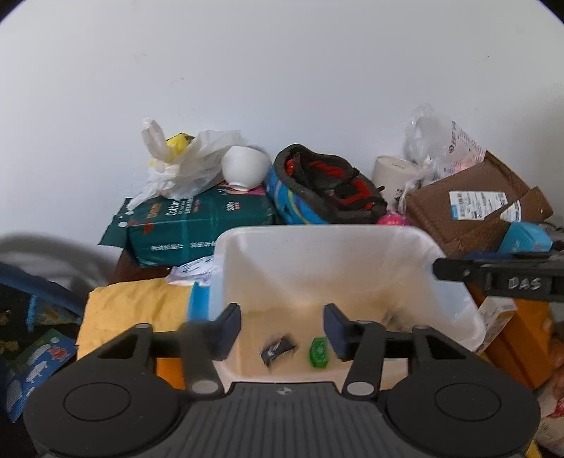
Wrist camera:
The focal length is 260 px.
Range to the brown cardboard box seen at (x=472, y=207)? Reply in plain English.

Approximately 15.3 inches.

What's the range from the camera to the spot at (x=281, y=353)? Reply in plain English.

It's roughly 12.8 inches from the lens.

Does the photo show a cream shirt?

No

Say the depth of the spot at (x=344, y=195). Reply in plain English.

23.5 inches from the camera.

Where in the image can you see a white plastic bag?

(x=187, y=165)

